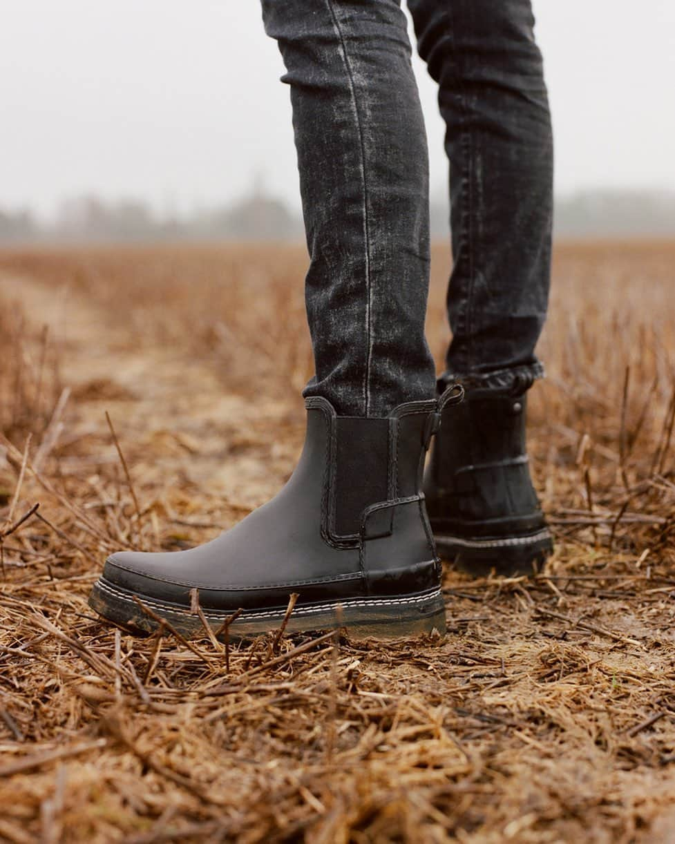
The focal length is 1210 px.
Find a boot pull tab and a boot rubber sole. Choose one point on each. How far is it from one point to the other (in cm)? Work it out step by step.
Boot pull tab: pixel (436, 414), depth ≈ 99.5 cm
Boot rubber sole: pixel (268, 620), depth ≈ 96.4 cm
Offset across the image ≈ 21.4 cm
Depth offset = 99.5 - 96.4 = 3.1 cm
Straight-line distance = sqrt(offset across the image^2 + depth offset^2) = sqrt(21.4^2 + 3.1^2) = 21.6 cm
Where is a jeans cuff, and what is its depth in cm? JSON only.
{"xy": [495, 380], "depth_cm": 113.0}
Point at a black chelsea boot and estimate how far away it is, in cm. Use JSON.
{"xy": [309, 543], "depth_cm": 97.2}
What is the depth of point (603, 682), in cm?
89.7
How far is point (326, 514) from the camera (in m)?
0.973
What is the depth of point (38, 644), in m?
0.931
